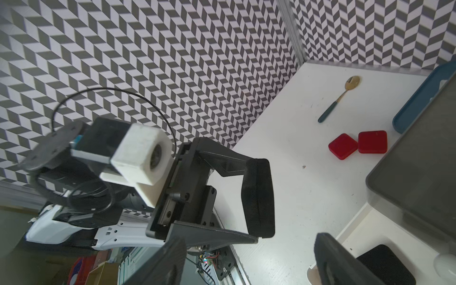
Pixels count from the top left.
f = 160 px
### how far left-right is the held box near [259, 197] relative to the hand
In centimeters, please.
Right by 1.3 cm

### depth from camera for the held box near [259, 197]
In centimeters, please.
13.6 cm

